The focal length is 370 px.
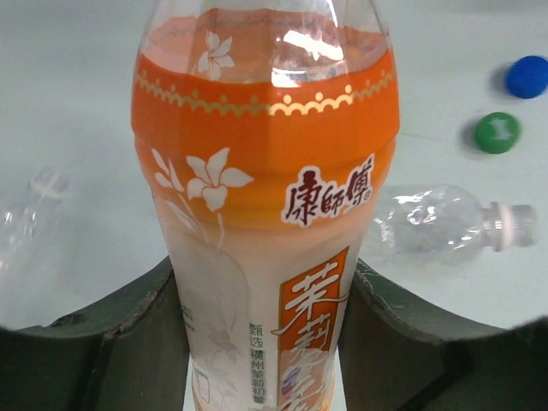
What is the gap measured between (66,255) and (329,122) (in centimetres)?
38.3

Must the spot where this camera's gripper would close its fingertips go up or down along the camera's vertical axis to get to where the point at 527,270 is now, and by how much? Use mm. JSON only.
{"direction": "down", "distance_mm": 27}

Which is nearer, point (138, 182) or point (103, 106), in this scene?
point (138, 182)

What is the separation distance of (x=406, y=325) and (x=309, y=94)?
0.151ft

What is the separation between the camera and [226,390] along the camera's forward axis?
11.6 centimetres

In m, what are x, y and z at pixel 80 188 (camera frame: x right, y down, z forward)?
(-0.204, -0.018, 0.387)

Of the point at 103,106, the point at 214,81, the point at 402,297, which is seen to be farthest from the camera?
the point at 103,106

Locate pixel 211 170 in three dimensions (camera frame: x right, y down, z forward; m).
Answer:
(-0.011, -0.006, 0.067)

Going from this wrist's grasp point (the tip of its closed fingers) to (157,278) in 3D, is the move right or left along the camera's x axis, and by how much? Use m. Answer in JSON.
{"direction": "left", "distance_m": 0.029}

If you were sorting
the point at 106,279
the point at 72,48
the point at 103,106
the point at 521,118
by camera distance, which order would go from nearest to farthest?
the point at 521,118 → the point at 106,279 → the point at 103,106 → the point at 72,48

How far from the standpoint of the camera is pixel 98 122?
0.402 metres

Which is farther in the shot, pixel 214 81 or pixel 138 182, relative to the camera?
pixel 138 182

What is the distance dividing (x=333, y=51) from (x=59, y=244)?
0.395 metres

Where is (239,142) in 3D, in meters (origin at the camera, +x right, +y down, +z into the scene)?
(-0.006, -0.011, 0.064)

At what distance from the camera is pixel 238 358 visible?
104mm

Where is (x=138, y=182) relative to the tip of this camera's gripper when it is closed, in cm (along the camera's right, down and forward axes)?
(-13.3, -4.1, 21.7)

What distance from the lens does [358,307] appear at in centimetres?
10.2

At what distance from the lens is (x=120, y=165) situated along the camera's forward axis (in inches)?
14.93

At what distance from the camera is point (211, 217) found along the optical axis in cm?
7.4

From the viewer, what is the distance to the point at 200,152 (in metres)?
0.066

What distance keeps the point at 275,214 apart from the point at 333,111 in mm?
22

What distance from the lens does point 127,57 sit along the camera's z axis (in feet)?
1.356

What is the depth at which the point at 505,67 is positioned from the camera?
29.1 cm

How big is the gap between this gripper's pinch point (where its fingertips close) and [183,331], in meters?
0.050

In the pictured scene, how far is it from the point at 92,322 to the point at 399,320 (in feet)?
0.198

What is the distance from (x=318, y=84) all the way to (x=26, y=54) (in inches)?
21.57

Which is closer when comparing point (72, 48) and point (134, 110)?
point (134, 110)
